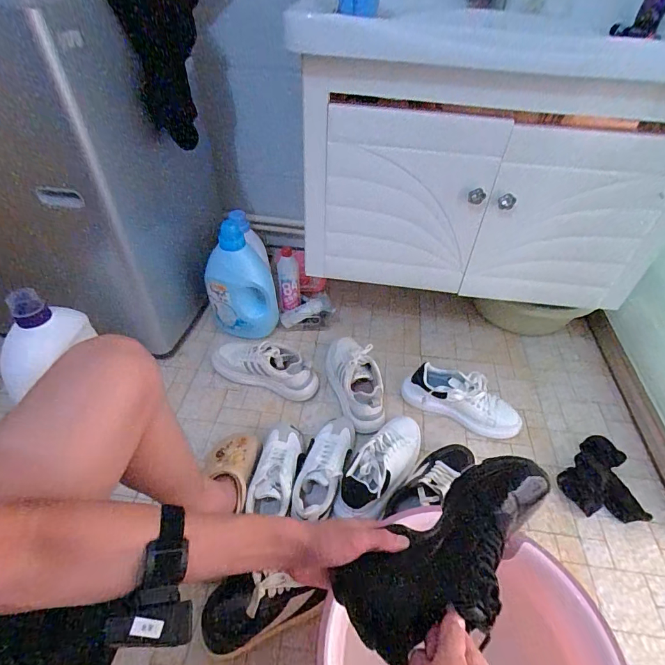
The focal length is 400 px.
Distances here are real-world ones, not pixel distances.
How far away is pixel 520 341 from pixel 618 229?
1.385ft

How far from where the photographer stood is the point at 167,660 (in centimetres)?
64.6

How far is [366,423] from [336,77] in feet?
2.364

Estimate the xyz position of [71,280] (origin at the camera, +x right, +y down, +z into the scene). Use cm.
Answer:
(-69.4, -13.9, 107.5)

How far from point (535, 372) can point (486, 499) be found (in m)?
0.794

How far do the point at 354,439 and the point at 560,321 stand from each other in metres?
0.664

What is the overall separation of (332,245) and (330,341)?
12.22 inches

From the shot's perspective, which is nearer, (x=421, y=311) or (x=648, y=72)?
(x=648, y=72)

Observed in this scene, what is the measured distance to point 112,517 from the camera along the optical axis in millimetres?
348

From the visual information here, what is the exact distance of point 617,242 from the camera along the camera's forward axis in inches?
33.84

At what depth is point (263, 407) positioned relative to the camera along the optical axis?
1021mm

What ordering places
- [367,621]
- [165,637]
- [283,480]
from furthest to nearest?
[283,480] > [367,621] > [165,637]

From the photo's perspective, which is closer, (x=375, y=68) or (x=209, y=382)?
(x=375, y=68)

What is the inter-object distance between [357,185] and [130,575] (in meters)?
0.795

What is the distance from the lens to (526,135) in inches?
29.49

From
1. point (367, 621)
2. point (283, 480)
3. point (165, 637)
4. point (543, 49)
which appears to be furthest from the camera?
point (543, 49)

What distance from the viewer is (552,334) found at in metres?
1.215

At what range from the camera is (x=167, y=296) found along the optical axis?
1.125 meters

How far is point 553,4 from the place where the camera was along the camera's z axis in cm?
92.4

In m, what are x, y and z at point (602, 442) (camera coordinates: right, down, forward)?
(0.616, 0.251, 0.922)

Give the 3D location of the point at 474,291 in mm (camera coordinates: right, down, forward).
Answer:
(360, -104, 1022)

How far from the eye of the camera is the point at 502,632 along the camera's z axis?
637 millimetres
